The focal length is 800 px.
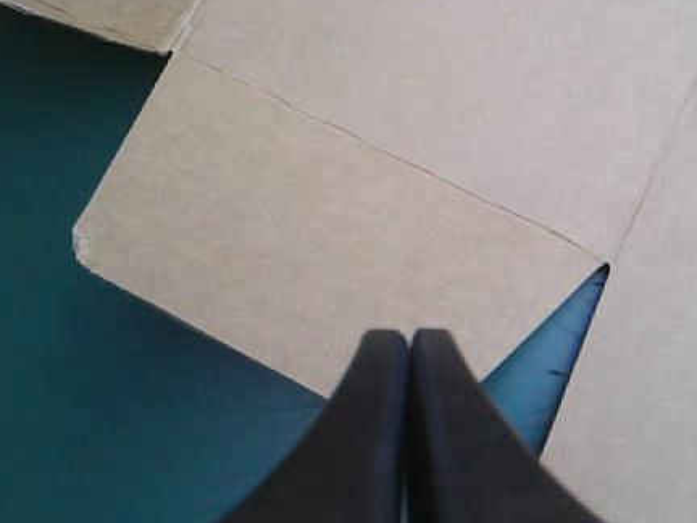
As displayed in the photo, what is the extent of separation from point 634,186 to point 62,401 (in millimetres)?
209

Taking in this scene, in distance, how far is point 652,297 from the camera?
0.261 metres

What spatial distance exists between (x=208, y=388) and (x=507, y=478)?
21.2 centimetres

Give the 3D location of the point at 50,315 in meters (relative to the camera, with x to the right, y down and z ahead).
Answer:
(-0.105, 0.018, 0.295)

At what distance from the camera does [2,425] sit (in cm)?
29.0

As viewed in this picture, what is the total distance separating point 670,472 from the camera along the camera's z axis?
0.826ft

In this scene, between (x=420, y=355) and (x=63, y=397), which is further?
(x=63, y=397)

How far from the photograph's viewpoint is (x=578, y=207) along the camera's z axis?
259mm

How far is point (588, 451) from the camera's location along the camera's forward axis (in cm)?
25.5

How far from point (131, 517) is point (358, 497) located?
220 millimetres

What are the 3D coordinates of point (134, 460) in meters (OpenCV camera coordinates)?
(-0.071, 0.066, 0.283)

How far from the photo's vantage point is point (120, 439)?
0.935ft

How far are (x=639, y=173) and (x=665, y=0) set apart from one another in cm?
6.5

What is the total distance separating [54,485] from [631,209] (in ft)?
0.703

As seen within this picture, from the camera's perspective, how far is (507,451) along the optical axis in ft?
0.284

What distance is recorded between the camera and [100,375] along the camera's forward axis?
0.949ft

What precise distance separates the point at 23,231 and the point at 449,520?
0.866 ft

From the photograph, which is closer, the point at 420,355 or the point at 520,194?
the point at 420,355

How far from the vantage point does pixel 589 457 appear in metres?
0.255

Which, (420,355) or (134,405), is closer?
(420,355)

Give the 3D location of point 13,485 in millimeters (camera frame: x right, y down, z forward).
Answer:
(-111, 74, 287)
